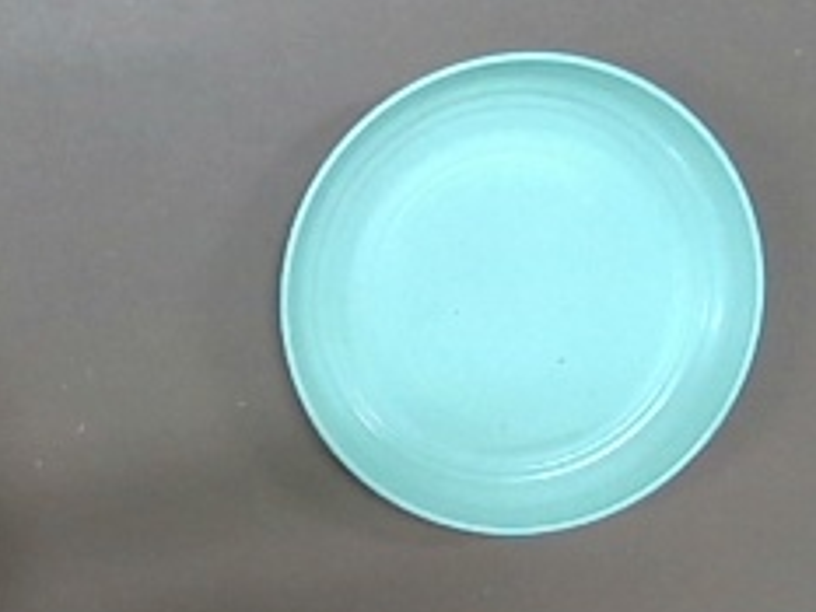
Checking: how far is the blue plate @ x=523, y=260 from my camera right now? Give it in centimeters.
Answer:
57.0 cm.
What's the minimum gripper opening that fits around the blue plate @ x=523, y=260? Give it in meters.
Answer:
0.198 m.
